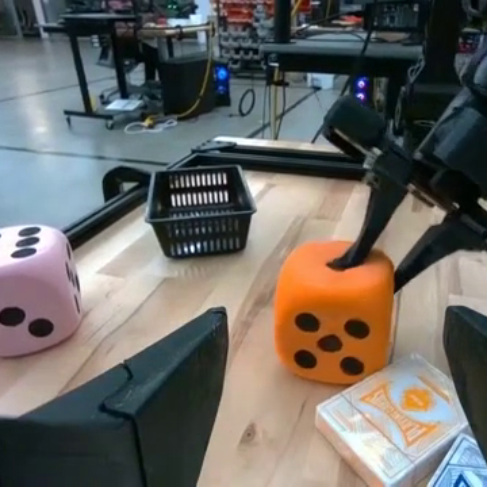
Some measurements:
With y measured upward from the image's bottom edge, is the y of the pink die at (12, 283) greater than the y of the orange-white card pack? yes
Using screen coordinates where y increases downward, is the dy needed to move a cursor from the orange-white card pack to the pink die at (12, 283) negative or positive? negative
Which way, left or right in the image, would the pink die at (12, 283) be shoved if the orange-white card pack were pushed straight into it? left
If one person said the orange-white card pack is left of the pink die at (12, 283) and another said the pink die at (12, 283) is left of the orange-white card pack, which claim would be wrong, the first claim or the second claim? the first claim
